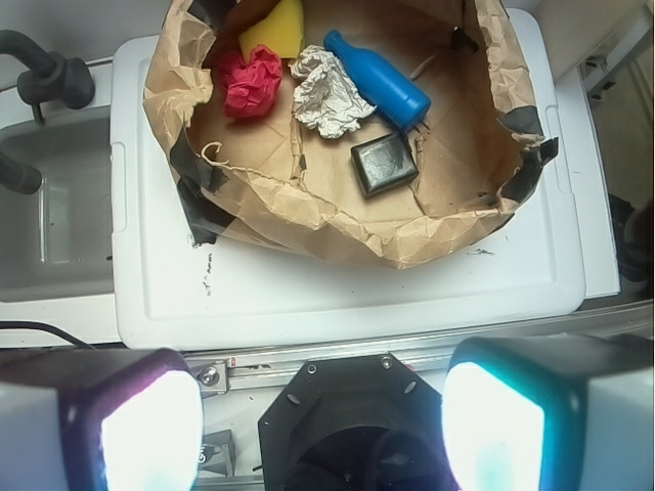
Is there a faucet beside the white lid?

Yes, there is a faucet beside the white lid.

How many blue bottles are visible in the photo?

There is one blue bottle.

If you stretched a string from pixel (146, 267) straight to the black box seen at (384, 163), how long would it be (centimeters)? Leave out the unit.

22.3

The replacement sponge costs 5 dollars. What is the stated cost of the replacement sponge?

The replacement sponge costs 5 dollars.

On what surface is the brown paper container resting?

A white plastic lid

